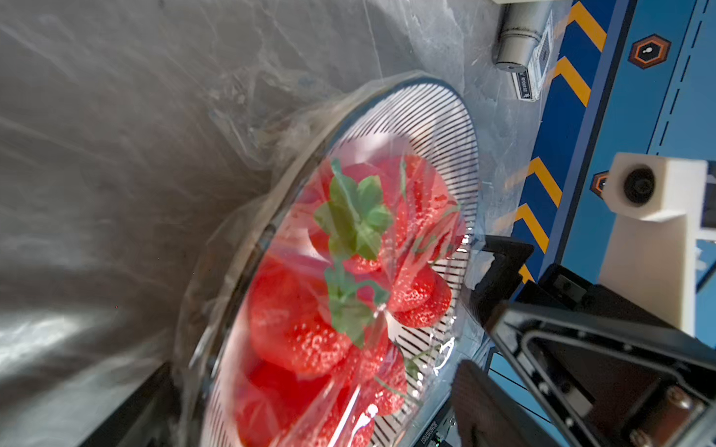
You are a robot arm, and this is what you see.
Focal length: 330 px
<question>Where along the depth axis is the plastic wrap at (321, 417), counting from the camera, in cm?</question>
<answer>11.1cm</answer>
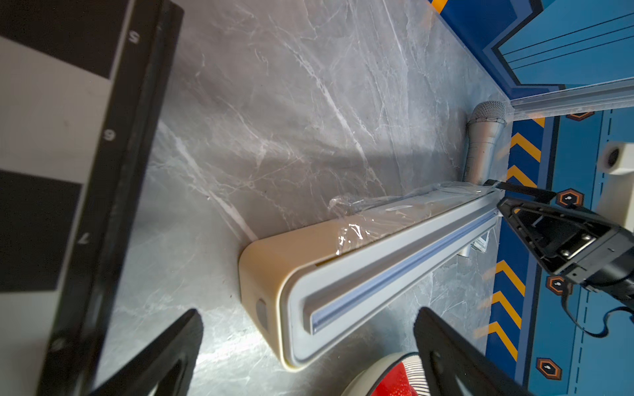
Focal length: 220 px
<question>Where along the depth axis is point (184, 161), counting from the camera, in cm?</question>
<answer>12.8cm</answer>
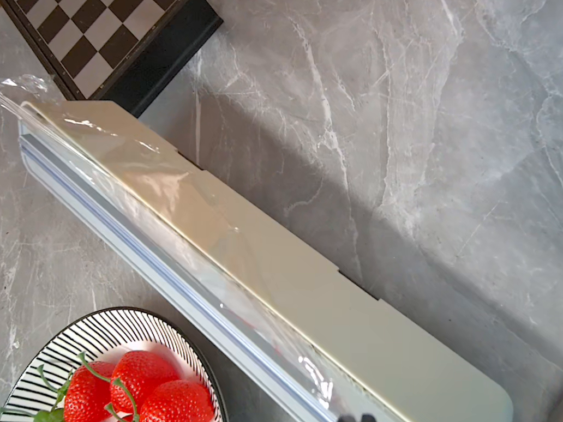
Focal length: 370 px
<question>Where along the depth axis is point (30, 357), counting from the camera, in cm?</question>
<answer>38.3cm</answer>
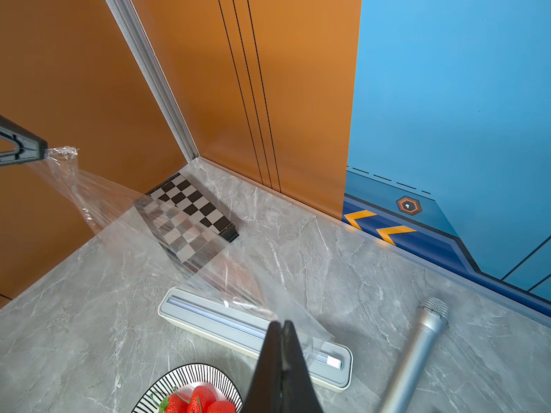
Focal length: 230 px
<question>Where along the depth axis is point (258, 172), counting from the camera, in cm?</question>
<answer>73.3cm</answer>
